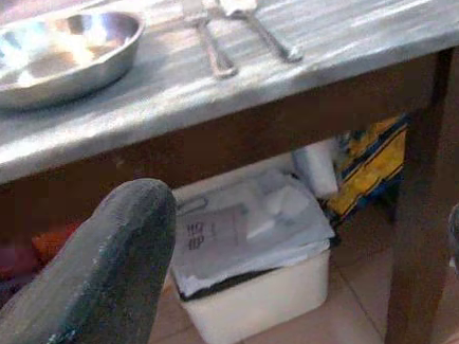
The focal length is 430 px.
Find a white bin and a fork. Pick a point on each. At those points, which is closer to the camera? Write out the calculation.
White bin: pixel (239, 312), depth ≈ 87.1 cm
Fork: pixel (195, 12), depth ≈ 43.5 cm
Depths: 43.5 < 87.1
Closer to the camera: fork
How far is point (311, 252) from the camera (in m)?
0.825
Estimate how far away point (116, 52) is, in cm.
31.7
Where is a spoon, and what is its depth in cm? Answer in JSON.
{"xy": [237, 0], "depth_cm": 43.5}
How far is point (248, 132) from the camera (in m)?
0.348
